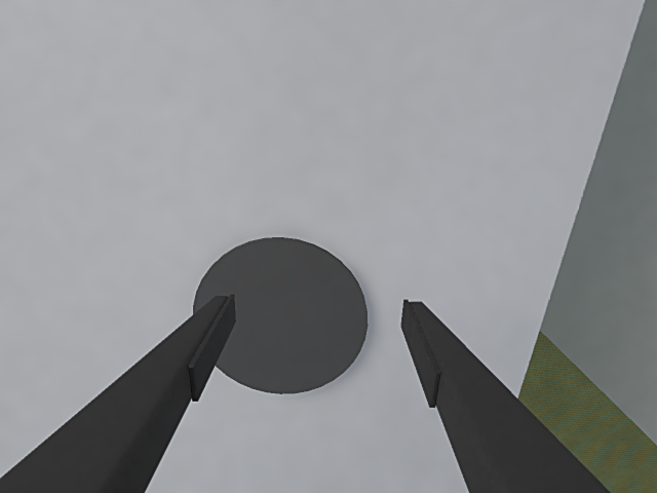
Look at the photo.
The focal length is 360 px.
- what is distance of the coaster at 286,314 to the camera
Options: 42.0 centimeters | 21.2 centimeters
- 21.2 centimeters
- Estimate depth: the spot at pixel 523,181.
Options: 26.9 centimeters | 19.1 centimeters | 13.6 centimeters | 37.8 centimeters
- 19.1 centimeters
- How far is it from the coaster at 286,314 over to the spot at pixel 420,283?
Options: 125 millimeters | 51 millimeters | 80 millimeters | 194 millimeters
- 80 millimeters
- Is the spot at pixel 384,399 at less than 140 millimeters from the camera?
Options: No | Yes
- No
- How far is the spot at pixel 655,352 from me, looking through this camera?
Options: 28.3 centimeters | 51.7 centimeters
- 51.7 centimeters
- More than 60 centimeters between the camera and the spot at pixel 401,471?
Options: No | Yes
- No
